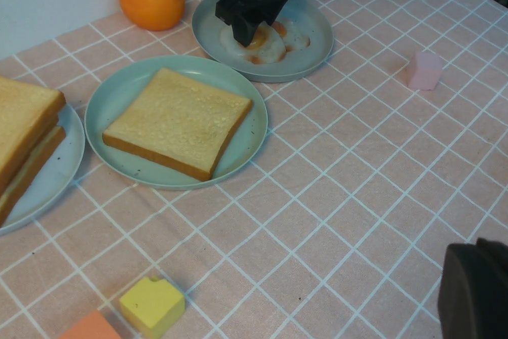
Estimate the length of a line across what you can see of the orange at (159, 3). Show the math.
Real size ≈ 7.7 cm
Opposite edges: (119, 3), (184, 3)
Size in pixels = 184 - 119 = 65 px
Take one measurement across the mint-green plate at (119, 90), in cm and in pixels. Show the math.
Real size ≈ 19.0 cm
Opposite edges: (84, 122), (267, 122)
Size in pixels = 267 - 84 = 183 px
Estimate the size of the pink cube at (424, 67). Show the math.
Real size ≈ 4.8 cm
Opposite edges: (422, 90), (426, 52)
Size in pixels = sqrt((426 - 422)^2 + (90 - 52)^2) = 38 px
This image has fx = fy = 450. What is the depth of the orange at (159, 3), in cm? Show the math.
Depth = focal length * real size / size in pixels = 450 * 7.7 / 65 = 53.3 cm
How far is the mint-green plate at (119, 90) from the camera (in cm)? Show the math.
Depth = focal length * real size / size in pixels = 450 * 19.0 / 183 = 46.7 cm
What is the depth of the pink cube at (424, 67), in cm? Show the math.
Depth = focal length * real size / size in pixels = 450 * 4.8 / 38 = 56.8 cm
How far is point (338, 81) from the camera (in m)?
0.592
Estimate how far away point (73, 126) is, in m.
0.472
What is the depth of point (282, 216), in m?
0.460
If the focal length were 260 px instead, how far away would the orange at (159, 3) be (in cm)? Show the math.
Depth = focal length * real size / size in pixels = 260 * 7.7 / 65 = 30.8 cm
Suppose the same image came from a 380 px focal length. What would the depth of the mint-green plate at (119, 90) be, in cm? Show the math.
Depth = focal length * real size / size in pixels = 380 * 19.0 / 183 = 39.5 cm
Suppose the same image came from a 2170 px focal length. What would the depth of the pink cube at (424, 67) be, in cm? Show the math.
Depth = focal length * real size / size in pixels = 2170 * 4.8 / 38 = 274.1 cm
